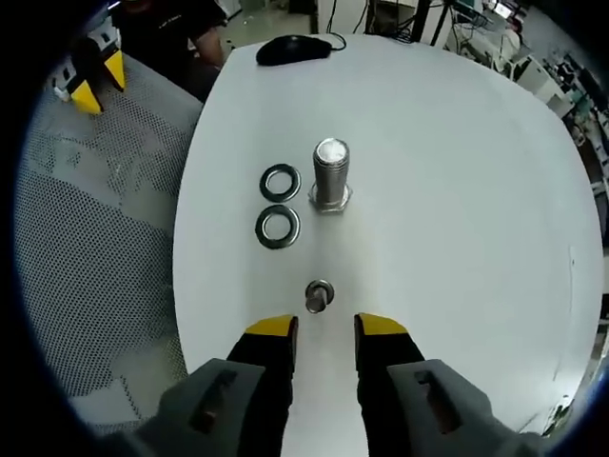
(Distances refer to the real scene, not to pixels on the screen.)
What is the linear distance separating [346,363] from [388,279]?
0.074 meters

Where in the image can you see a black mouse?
(293,48)

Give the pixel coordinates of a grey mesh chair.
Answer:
(95, 238)

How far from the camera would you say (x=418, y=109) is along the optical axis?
0.181m

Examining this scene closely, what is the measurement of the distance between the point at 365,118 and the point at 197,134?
195mm

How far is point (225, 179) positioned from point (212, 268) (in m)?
0.082

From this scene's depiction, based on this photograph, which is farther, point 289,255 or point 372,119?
point 372,119

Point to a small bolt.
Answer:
(319, 295)

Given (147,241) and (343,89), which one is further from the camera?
(343,89)

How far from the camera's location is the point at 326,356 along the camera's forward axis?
0.433 feet

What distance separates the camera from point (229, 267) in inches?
6.02

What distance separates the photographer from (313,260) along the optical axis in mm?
150

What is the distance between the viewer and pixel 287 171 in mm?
168

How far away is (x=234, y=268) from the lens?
0.153 m

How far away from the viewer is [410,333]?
13.1 cm

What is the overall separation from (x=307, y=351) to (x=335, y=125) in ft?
0.667

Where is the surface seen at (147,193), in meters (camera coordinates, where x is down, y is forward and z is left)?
(-0.038, 0.162, 0.183)

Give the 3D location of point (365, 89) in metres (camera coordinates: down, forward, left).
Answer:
(-0.167, 0.192, -0.061)

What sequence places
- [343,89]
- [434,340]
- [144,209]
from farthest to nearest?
[343,89], [144,209], [434,340]

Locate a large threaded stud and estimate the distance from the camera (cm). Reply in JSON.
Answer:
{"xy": [330, 176], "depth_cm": 10.4}

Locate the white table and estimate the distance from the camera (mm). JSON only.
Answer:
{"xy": [457, 190], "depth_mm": 156}

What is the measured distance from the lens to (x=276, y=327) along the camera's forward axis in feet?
0.285
